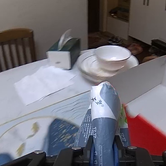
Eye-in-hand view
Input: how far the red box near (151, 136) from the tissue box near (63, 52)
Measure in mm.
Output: 434
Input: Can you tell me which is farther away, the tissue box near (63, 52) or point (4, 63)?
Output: point (4, 63)
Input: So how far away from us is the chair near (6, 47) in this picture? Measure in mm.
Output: 1196
